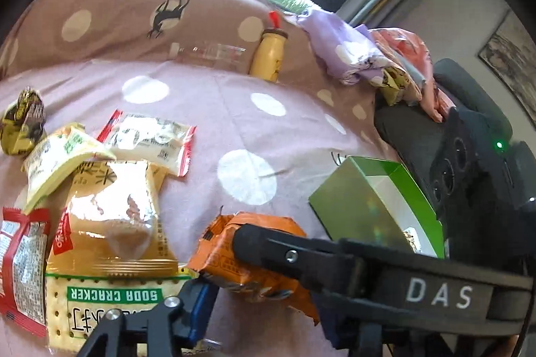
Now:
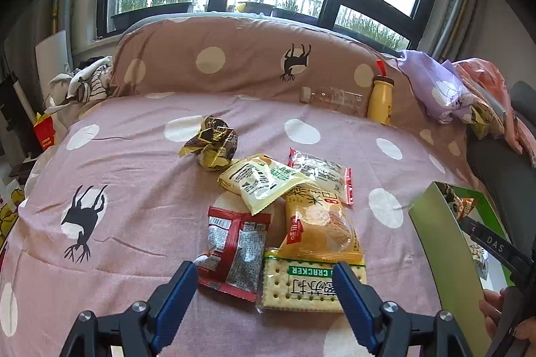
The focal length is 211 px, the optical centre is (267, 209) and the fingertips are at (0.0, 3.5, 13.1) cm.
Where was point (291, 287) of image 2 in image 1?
[72, 320]
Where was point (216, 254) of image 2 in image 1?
out of view
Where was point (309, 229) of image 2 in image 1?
[80, 228]
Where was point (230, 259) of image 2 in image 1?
[9, 280]
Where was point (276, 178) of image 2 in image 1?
[65, 153]
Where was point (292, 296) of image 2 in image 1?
[76, 334]
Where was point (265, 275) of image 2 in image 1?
[46, 301]
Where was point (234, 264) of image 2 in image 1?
[16, 287]
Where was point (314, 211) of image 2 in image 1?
[99, 196]
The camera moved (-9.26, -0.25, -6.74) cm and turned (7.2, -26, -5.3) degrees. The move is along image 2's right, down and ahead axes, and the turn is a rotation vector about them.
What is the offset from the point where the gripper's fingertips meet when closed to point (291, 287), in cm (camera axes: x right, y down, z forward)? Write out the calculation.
In image 1: (72, 320)
Lens distortion: too large to triangulate
Depth ≈ 16.3 cm
Right of the camera ≈ 1.9 cm
Down from the camera ≈ 6.3 cm
Offset = (right, down, depth) - fingertips = (1.9, 6.3, 16.3) - (0.0, 3.5, 13.1) = (1.9, 2.8, 3.2) cm
Would closing now pinch that exact spot? no
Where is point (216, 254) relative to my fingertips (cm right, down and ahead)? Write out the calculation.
In image 1: out of view, so can't triangulate
Depth ≈ 16.3 cm
Right of the camera ≈ -4.1 cm
Down from the camera ≈ 3.6 cm
Offset = (right, down, depth) - fingertips = (-4.1, 3.6, 16.3) - (0.0, 3.5, 13.1) = (-4.1, 0.1, 3.2) cm
Would closing now pinch that exact spot? no
